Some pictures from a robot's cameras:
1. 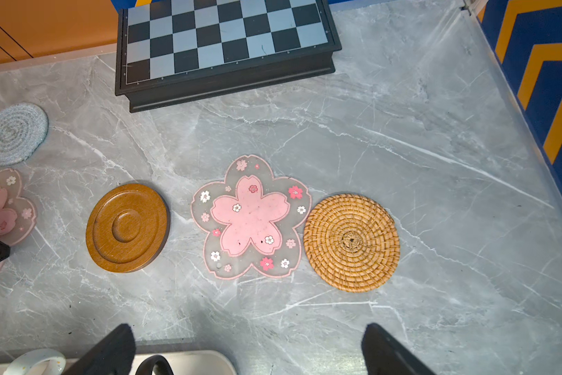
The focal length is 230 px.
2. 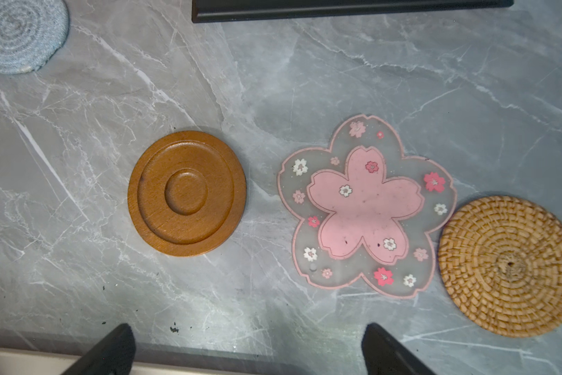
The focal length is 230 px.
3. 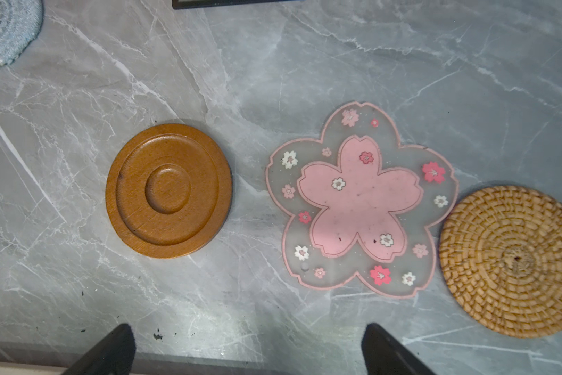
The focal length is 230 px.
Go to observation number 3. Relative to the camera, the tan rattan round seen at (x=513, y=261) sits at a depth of 17.9 centimetres.
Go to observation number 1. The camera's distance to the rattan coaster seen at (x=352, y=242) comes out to 27.4 centimetres.
